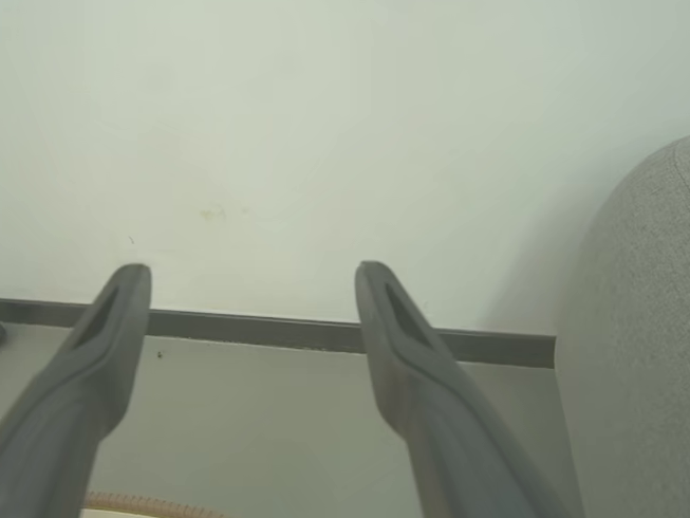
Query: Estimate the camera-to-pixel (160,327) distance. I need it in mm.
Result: 725
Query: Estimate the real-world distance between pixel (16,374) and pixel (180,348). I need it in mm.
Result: 247
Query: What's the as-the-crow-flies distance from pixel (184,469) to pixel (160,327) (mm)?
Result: 225
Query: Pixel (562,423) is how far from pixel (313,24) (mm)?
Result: 467
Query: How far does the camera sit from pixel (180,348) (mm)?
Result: 718
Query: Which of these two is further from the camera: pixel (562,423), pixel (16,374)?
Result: pixel (16,374)
